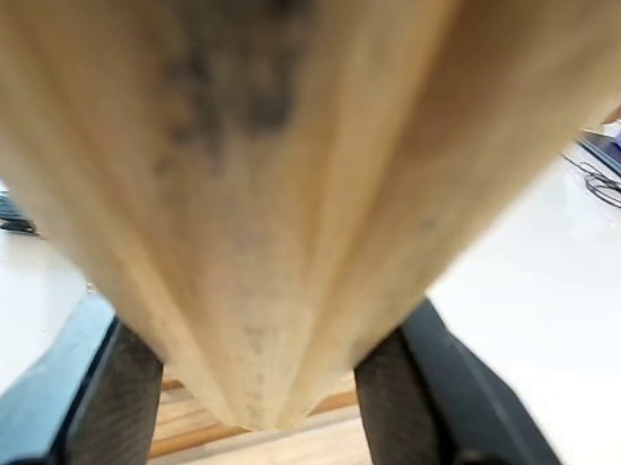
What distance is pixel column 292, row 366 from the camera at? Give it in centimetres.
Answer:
Depth: 7.3 centimetres.
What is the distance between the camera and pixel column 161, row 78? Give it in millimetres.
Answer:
Depth: 36 millimetres.
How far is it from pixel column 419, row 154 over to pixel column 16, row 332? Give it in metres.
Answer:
That's roughly 0.271 metres.
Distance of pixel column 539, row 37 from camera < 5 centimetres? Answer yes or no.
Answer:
yes
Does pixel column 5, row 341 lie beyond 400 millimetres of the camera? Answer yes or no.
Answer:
no
